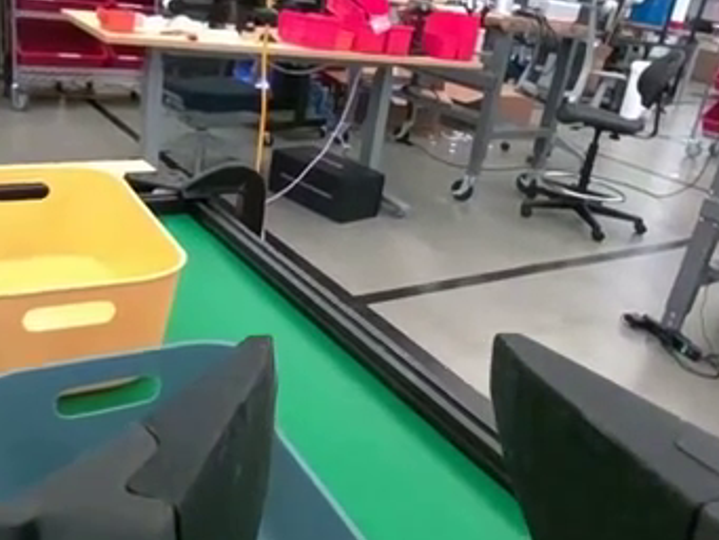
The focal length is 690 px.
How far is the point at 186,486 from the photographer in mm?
60

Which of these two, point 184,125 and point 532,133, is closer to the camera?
point 184,125

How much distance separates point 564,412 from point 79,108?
3991mm

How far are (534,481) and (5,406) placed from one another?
0.232m

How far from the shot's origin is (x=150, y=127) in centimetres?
263.8

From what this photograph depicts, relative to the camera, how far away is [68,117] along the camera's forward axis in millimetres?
3482

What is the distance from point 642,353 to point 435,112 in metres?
1.834

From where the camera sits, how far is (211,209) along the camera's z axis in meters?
0.625

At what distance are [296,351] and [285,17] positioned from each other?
2.270 m

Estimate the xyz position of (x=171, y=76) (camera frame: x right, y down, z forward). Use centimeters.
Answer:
(-80.2, -82.2, 282.4)

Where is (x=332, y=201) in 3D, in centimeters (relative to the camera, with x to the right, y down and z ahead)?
(-12.2, -29.3, 289.3)

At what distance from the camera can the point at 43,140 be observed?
10.136ft

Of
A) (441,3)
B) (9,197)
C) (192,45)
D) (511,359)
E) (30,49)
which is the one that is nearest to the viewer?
(511,359)

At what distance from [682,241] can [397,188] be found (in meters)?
1.424

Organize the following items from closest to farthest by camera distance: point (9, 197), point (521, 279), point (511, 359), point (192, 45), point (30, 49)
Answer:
point (511, 359) → point (9, 197) → point (192, 45) → point (521, 279) → point (30, 49)

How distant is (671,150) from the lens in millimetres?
4770

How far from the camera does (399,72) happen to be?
10.583 feet

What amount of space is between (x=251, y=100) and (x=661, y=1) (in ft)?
9.243

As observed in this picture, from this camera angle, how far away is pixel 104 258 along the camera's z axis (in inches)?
19.33

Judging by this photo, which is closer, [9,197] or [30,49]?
[9,197]

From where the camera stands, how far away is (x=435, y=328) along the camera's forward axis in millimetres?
2227

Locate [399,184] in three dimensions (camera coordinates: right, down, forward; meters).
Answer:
(0.196, -0.436, 3.469)

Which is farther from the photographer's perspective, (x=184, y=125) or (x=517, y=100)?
(x=517, y=100)
